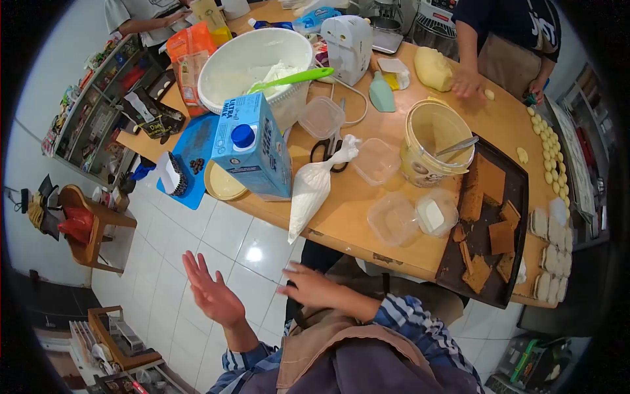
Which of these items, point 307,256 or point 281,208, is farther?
point 307,256

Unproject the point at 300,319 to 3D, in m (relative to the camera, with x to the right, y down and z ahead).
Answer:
(-0.037, 0.299, 0.431)

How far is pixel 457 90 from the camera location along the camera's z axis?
35.1 cm

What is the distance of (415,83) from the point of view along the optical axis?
1.437 feet

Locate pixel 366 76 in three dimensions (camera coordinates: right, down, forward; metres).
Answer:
(0.137, -0.323, 0.453)

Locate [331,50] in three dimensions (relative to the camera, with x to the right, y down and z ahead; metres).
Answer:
(0.037, -0.343, 0.375)

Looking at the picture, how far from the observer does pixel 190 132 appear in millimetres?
473

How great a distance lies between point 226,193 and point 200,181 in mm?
80

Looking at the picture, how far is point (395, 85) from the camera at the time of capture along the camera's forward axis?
0.432 meters

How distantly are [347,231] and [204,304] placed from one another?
27.4cm

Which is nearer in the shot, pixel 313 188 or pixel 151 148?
pixel 313 188

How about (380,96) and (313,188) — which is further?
(380,96)

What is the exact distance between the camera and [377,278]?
1.856ft

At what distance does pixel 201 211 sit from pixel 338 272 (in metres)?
1.063

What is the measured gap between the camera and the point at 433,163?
0.838 feet

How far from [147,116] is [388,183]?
26.25 inches

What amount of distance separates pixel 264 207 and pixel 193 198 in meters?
0.181

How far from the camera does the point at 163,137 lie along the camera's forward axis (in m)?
0.490

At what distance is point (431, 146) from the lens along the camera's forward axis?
38.0cm

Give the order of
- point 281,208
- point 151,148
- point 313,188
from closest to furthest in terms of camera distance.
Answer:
point 313,188 < point 281,208 < point 151,148

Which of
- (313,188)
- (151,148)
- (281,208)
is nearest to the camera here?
(313,188)

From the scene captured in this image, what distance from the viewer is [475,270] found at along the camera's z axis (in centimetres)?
28.4

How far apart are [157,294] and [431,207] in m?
1.682
